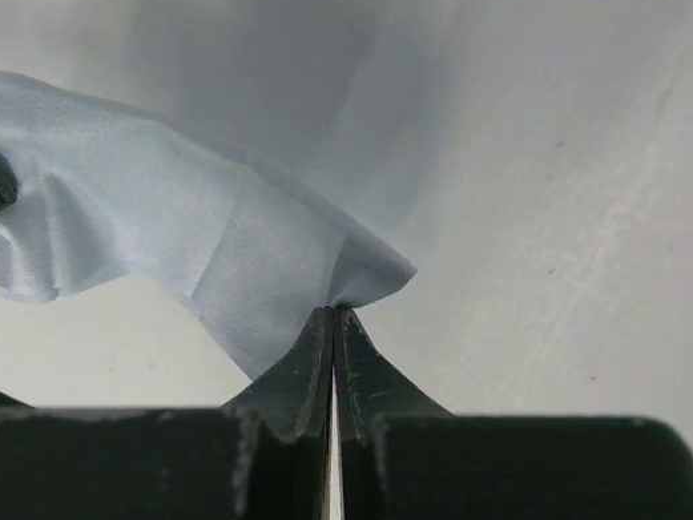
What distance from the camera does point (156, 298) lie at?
21.4 centimetres

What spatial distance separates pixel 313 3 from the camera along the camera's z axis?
162 mm

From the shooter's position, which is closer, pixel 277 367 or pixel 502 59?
pixel 277 367

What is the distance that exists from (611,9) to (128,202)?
5.77 inches

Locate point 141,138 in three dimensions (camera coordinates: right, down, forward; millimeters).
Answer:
(-55, -33, 139)

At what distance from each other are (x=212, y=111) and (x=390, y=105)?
0.063 metres

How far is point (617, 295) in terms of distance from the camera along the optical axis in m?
0.169

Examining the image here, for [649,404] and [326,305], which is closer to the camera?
[326,305]

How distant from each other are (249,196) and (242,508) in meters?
0.118

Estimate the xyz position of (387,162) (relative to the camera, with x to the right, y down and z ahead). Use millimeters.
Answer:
(14, -32, 173)

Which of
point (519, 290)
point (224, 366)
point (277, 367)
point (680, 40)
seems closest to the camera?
point (277, 367)

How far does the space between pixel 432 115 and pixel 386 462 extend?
146 mm

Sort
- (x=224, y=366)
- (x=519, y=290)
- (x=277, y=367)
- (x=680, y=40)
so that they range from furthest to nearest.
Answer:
(x=224, y=366) → (x=519, y=290) → (x=680, y=40) → (x=277, y=367)

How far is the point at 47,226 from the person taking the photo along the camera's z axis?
0.147m

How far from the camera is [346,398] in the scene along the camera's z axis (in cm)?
8.5

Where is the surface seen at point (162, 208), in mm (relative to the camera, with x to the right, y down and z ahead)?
(-53, -15, 150)

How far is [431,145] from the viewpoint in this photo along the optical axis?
0.168 meters

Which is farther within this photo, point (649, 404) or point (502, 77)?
point (649, 404)

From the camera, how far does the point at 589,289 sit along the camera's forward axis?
171 millimetres

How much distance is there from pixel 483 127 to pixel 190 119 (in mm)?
101

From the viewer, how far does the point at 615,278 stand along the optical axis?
6.60 inches

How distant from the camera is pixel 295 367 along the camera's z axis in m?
0.099

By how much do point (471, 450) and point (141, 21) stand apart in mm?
190
